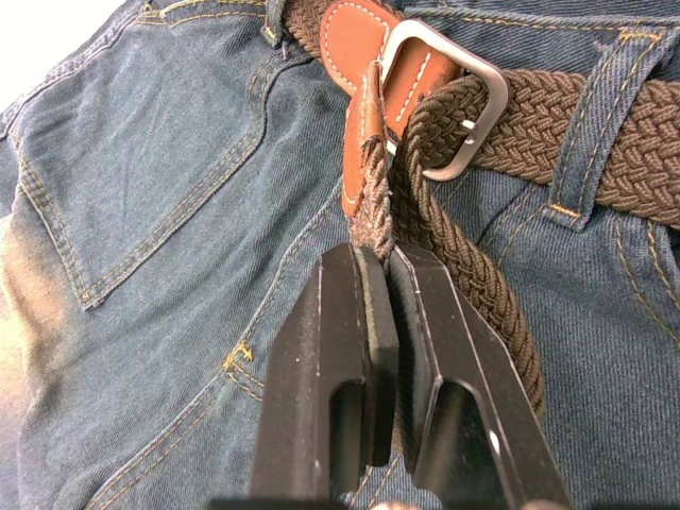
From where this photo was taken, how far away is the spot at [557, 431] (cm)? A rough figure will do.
11
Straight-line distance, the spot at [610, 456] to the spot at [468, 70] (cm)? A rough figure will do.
11
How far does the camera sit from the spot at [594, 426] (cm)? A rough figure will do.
11
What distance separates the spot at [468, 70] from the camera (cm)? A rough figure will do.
12
